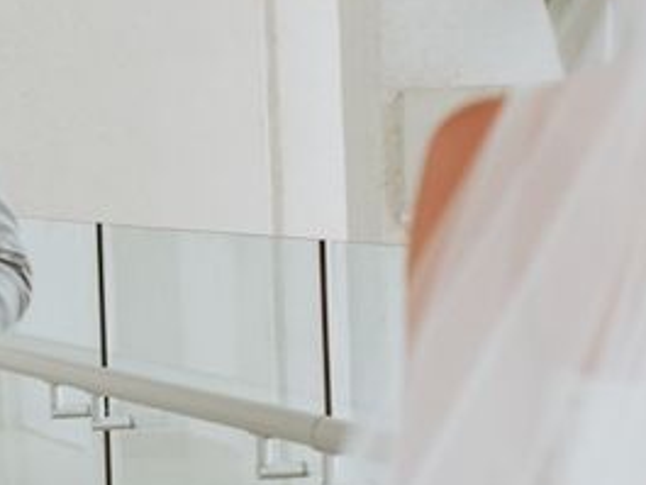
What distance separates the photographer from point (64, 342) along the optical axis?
5.39 m

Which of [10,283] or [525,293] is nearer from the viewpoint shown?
[525,293]

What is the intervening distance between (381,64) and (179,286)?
8.80 ft

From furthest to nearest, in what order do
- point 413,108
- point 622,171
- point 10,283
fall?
1. point 413,108
2. point 10,283
3. point 622,171

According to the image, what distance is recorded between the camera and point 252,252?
4.37 meters

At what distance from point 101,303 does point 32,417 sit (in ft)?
1.64

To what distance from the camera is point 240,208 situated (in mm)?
8258

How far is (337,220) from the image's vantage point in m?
8.44

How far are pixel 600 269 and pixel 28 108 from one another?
6117 millimetres

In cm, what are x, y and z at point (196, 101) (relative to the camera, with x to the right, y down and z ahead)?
(-38, -42, 818)

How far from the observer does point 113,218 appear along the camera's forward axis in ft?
26.8

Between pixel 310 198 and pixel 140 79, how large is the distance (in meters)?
0.65

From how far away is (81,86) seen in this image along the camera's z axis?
8088 mm

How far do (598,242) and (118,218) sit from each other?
616 centimetres

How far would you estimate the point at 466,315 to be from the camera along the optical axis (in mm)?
2096

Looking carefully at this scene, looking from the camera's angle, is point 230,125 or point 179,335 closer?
point 179,335

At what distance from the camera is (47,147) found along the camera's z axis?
8.05 m

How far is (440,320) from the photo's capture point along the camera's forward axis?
2101mm

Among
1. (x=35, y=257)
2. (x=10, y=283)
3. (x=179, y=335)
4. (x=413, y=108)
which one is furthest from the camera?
(x=413, y=108)

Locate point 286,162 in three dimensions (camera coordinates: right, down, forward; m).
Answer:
(-0.11, -0.24, 8.30)

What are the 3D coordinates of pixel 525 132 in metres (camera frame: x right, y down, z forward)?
(0.15, -0.08, 2.03)

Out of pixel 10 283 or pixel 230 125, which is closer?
pixel 10 283

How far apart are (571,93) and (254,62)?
20.4 feet
